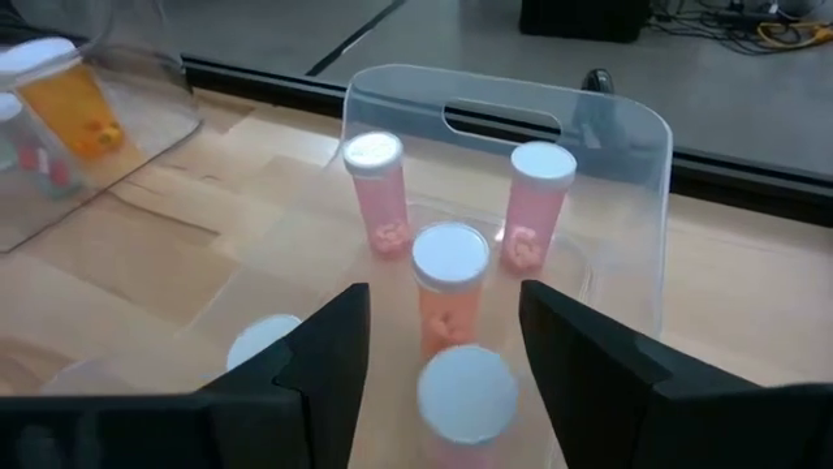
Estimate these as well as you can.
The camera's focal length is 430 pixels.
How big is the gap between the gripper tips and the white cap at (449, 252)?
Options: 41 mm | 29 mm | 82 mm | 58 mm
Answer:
41 mm
